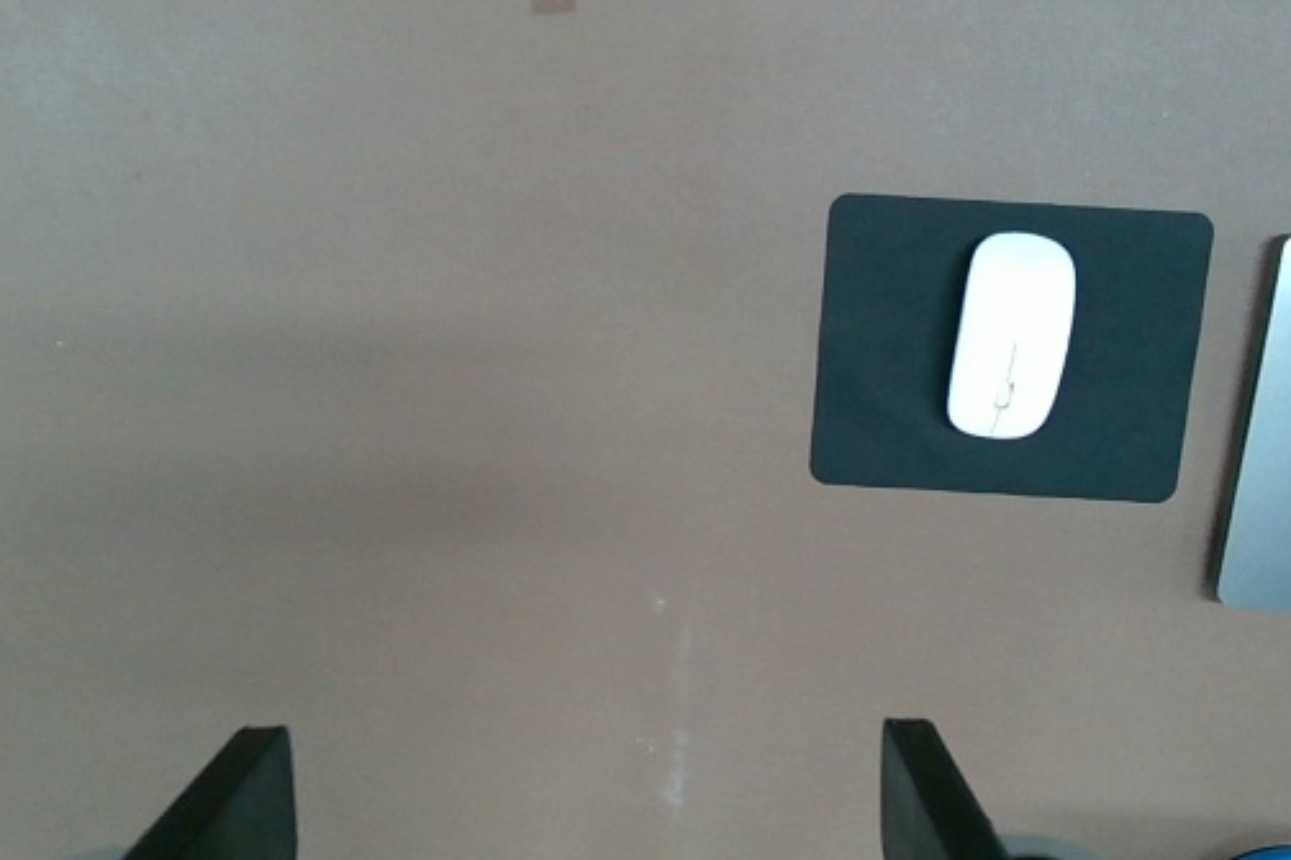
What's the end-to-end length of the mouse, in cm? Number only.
11.0
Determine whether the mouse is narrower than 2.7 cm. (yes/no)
No
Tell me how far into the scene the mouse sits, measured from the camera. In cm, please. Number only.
51.9
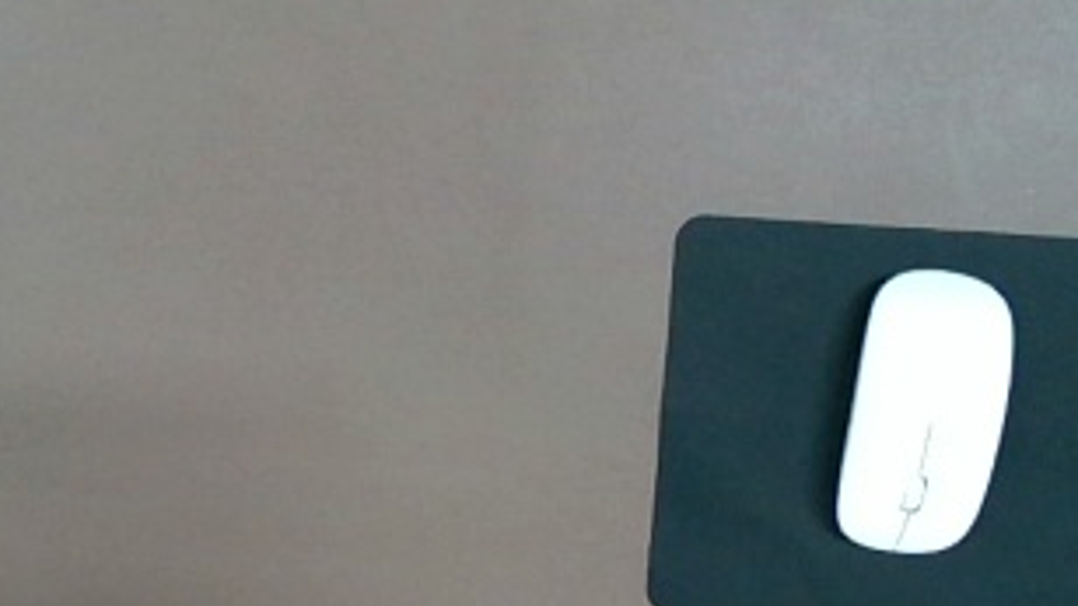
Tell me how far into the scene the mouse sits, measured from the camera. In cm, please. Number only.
51.5
